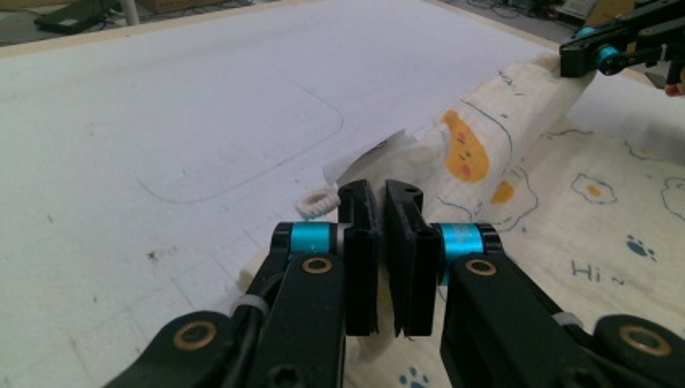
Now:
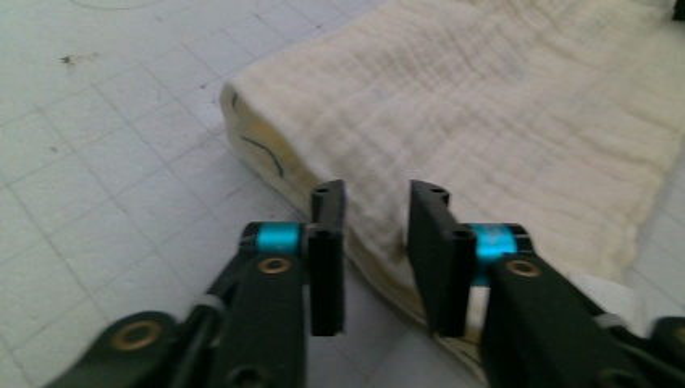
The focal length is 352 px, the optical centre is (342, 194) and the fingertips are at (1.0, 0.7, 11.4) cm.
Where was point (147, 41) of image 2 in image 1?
[217, 231]
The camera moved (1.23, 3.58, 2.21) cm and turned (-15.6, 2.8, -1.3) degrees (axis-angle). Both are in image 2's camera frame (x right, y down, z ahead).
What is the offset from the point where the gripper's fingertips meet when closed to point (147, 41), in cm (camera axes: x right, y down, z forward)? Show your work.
Match in image 1: (217, 231)
Lens distortion: small
With the camera's turn undone = (217, 231) rotated by (15.6, -2.8, 1.3) degrees = (196, 131)
Shift in y = 131 - 41 = 90 px
Pixels from centre = 131 - 194 = -63 px
Depth = (focal length * move down - pixels from centre * move ahead) / shift = (352 * 3.58 - (-63) * 2.21) / 90 = (1260.16 - (-139.23)) / 90 = 1399.39 / 90 = 15.5 cm
Right of the camera = (x - centre x) * depth / focal length = (147 - 342) * 15.5 / 352 = -8.6 cm
Down from the camera = (y - centre y) * depth / focal length = (41 - 194) * 15.5 / 352 = -6.7 cm
From the fingertips = (right, down, depth) - fingertips = (-8.6, -6.7, 15.5) - (1.0, 0.7, 11.4) = (-9.6, -7.4, 4.1) cm
Is that point where the fingertips would close? no
